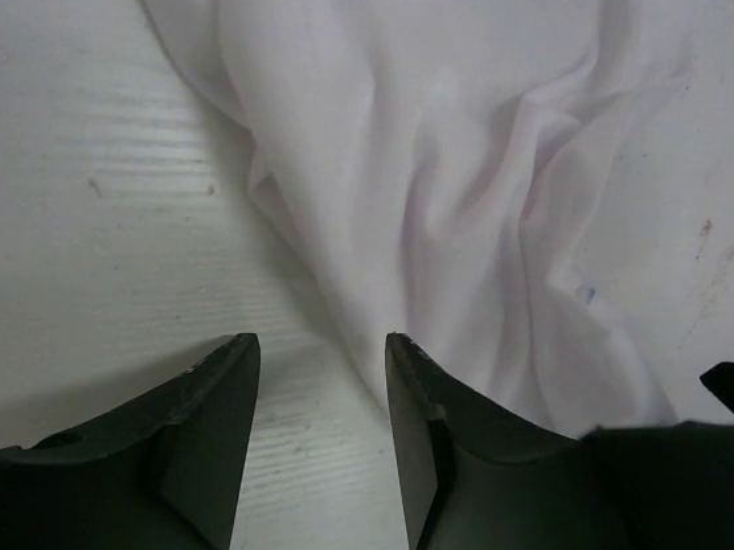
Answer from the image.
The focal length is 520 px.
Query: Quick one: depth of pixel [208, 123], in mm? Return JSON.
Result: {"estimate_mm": 141}
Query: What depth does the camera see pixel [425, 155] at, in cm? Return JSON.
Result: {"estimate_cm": 18.3}
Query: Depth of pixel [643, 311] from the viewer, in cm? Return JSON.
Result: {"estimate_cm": 26.3}
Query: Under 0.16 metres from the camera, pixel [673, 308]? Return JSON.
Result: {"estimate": false}
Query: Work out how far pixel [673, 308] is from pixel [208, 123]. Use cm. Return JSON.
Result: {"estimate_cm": 25.4}
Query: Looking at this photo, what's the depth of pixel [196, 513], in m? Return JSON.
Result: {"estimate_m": 0.089}
